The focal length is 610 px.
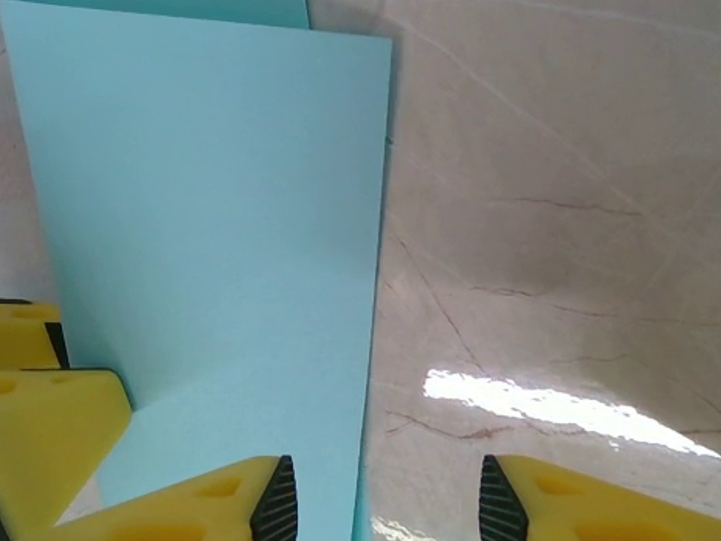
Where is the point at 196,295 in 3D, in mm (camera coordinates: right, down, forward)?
(-40, 6, 148)

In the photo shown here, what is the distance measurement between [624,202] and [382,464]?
0.08m

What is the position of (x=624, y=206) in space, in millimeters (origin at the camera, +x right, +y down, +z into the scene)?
(40, -10, 91)

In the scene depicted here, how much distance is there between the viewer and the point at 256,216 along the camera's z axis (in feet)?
0.43

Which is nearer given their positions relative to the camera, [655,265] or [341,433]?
[655,265]

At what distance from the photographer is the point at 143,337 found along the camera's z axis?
0.16 m

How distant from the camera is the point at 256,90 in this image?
12.1 cm

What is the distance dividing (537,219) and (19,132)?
6.70 inches

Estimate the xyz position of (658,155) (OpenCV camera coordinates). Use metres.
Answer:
(0.043, -0.017, 0.086)

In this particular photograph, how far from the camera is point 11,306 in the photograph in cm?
19.5

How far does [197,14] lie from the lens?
130mm

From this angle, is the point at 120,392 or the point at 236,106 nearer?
the point at 236,106

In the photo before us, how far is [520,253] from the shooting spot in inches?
4.10

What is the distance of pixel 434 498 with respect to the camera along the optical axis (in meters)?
0.14

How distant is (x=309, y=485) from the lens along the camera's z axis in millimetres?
156

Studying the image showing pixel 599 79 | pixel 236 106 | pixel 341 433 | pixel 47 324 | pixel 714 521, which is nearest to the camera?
pixel 714 521

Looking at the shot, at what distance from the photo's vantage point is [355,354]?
0.14m

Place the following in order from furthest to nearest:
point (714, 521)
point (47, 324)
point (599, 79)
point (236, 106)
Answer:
1. point (47, 324)
2. point (236, 106)
3. point (599, 79)
4. point (714, 521)

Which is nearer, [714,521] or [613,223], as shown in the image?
[714,521]

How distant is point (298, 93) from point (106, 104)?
5.1 cm

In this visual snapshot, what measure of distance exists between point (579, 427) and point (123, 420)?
0.11 m

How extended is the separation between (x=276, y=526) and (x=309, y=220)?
0.06 meters

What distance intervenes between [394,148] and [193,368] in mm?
83
